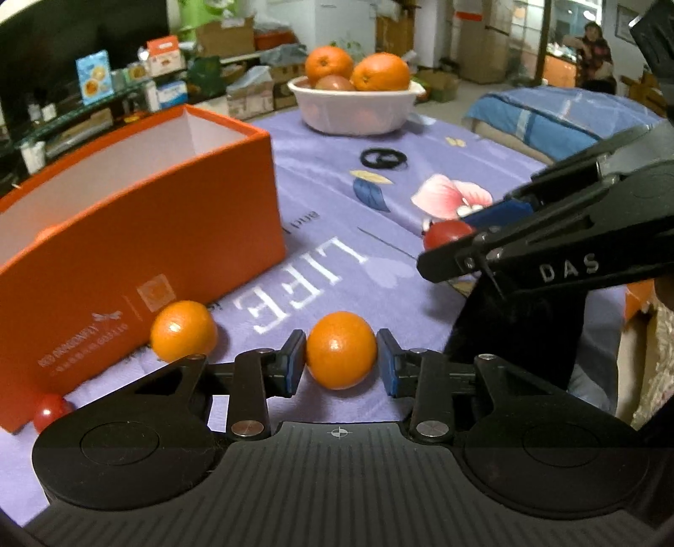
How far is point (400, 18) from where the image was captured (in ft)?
7.23

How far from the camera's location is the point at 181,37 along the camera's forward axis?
4.275 feet

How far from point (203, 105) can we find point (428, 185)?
137.7 centimetres

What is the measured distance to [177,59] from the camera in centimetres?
110.5

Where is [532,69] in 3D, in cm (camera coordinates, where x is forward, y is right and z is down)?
(314.6, 258.5, -267.1)

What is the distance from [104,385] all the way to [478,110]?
1.01 meters

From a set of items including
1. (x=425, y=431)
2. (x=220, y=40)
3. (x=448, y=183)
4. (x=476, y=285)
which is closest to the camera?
(x=425, y=431)

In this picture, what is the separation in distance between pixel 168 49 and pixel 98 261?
152.6 centimetres

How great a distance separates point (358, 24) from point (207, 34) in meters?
0.97

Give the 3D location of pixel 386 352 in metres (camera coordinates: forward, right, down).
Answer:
(0.123, 0.017, 0.036)

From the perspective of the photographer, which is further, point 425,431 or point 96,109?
point 96,109

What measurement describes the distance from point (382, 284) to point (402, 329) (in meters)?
0.04

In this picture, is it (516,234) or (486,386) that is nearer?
(486,386)

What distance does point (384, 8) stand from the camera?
78.54 inches

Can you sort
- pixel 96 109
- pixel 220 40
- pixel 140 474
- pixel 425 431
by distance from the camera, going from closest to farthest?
1. pixel 140 474
2. pixel 425 431
3. pixel 96 109
4. pixel 220 40

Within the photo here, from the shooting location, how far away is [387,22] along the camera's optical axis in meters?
2.11

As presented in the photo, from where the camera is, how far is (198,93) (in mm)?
1223

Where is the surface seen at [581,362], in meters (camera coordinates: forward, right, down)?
(0.158, 0.157, 0.066)

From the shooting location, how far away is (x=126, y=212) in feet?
0.43

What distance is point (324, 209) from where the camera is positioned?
293 mm

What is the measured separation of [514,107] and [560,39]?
158.93 inches

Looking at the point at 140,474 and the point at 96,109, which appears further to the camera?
the point at 96,109

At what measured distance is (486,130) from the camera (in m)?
0.80
